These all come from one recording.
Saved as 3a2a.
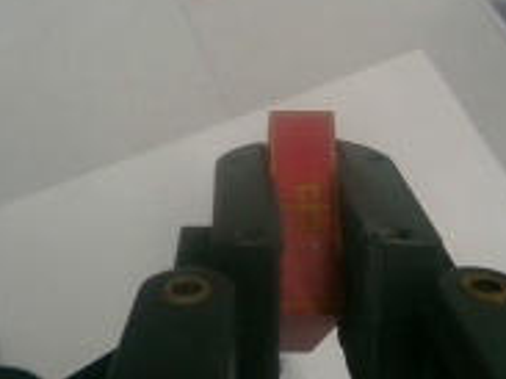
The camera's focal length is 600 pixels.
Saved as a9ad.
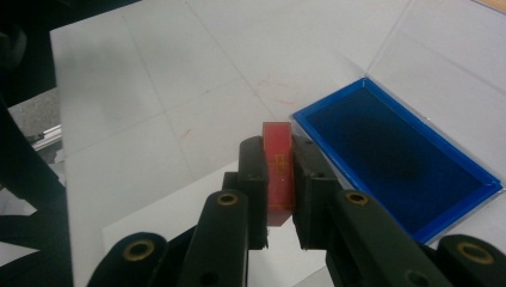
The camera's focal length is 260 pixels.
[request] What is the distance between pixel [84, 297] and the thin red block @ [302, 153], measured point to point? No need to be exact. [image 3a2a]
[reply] about 93 mm
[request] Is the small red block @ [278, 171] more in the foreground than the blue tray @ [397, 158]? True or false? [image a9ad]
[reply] true
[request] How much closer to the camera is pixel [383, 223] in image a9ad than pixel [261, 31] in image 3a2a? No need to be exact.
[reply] 138 mm
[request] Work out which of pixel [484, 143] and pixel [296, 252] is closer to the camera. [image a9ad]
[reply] pixel [296, 252]
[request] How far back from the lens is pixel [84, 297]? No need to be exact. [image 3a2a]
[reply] about 166 mm
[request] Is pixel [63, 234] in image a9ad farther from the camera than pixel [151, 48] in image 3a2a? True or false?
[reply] true
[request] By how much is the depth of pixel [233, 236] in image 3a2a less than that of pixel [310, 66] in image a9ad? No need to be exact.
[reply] 204 mm
